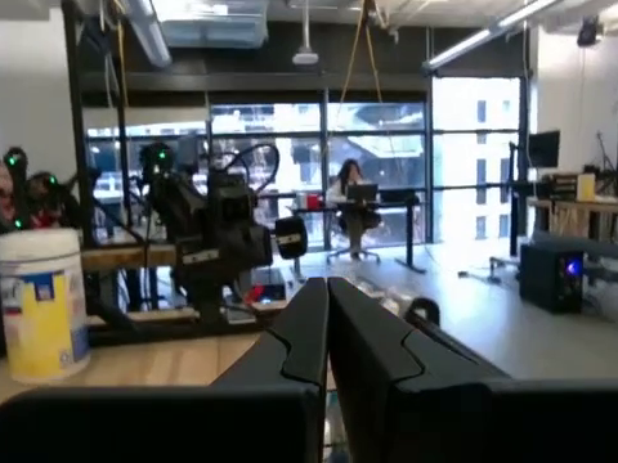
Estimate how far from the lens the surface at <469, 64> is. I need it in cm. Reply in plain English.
The distance between the lens and the surface at <469, 64> is 497.6cm.

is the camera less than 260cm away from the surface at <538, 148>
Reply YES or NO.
NO

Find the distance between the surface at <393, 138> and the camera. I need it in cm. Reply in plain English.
Along the camera's viewing axis, the surface at <393, 138> is 501.6cm out.

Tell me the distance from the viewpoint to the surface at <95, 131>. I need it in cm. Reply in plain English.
The surface at <95, 131> lies at roughly 367.3cm from the camera.

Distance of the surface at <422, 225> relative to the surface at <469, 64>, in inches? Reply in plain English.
The surface at <469, 64> and the surface at <422, 225> sit about 77.7in from each other.

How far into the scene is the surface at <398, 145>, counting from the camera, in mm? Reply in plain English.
The camera is separated from the surface at <398, 145> by 5039mm.

